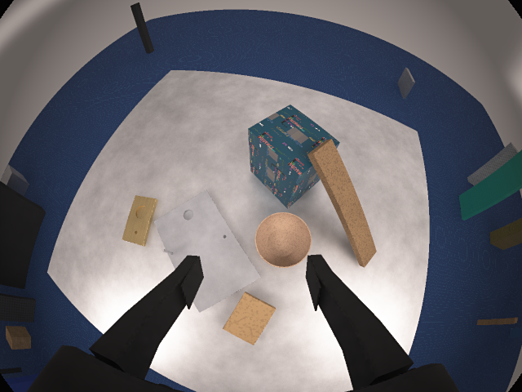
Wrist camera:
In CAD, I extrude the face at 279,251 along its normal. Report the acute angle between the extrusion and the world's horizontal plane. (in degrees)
90 deg.
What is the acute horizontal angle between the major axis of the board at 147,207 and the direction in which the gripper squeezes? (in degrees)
82 deg.
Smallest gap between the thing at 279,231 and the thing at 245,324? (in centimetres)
5.7 cm.
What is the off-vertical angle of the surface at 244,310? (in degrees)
90 deg.
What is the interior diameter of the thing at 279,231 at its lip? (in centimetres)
8.5 cm.
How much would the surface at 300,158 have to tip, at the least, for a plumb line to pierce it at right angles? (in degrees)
0 deg.
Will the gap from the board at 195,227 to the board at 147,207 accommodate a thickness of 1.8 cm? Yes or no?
No.
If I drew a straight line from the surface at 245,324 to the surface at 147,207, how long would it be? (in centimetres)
27.6 cm.
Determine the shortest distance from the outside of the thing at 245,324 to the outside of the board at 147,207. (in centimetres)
19.9 cm.
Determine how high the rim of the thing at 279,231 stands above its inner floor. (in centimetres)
3.1 cm.
